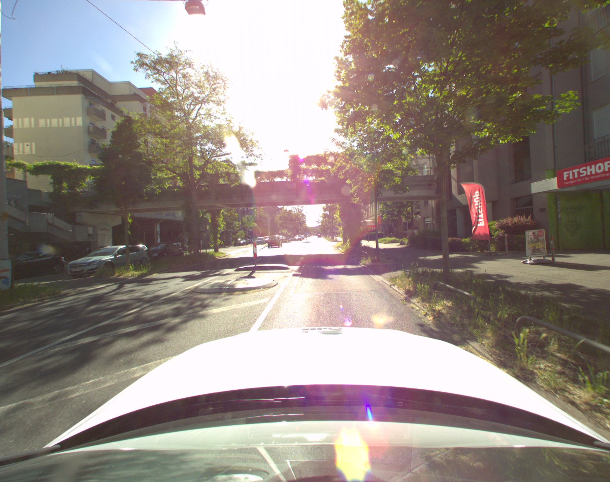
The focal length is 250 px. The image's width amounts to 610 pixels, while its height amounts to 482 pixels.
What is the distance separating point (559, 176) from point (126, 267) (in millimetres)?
20254

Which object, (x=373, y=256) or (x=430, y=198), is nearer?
(x=373, y=256)

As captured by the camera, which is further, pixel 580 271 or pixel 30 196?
pixel 30 196

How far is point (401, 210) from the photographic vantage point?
35835 millimetres

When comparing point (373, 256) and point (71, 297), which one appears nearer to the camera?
point (71, 297)

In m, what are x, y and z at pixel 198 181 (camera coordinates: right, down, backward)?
(-8.03, -4.47, -19.50)

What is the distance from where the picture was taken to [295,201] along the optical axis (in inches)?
1030

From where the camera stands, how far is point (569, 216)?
36.4 feet

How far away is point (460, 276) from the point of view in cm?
623

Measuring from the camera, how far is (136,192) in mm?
12333

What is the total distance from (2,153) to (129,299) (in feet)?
18.9

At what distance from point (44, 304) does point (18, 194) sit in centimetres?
1990

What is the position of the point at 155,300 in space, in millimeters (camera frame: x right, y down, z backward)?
(-3776, 1478, -6696)

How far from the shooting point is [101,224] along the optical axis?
25603 mm

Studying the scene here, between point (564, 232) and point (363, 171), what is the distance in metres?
10.1

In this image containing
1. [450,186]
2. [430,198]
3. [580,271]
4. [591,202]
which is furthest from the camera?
[430,198]

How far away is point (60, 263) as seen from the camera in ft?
57.0

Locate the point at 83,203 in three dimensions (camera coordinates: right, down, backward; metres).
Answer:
(-19.75, -3.32, -23.66)

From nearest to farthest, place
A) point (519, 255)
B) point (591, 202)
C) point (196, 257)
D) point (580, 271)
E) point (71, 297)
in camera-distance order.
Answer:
point (580, 271) → point (71, 297) → point (519, 255) → point (591, 202) → point (196, 257)

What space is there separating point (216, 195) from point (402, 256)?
648 inches

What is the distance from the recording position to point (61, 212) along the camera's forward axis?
23195mm

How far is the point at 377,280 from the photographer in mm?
7760

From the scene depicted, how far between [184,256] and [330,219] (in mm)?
37988
